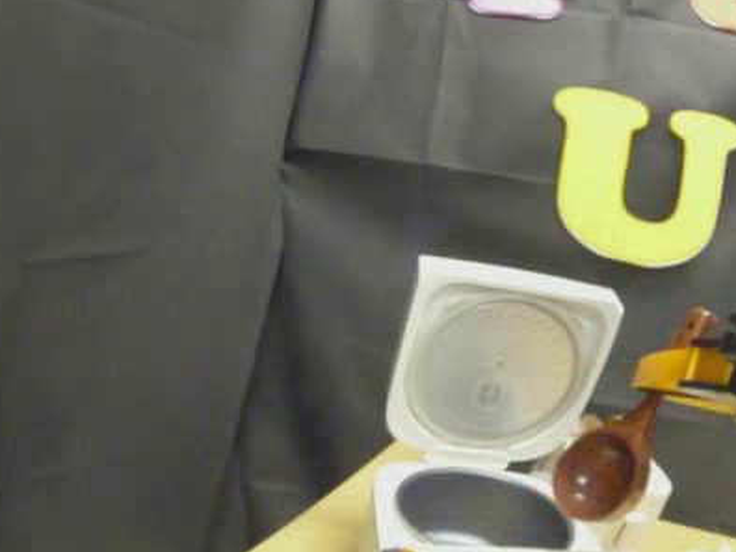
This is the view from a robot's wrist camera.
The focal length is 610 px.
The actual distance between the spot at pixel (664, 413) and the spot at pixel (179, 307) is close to 94.0cm.
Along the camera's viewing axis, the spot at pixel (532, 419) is 72.4cm out.
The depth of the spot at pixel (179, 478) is 103.5cm.
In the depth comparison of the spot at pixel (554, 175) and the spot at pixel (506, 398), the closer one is the spot at pixel (506, 398).
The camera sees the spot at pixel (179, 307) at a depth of 98.4cm.
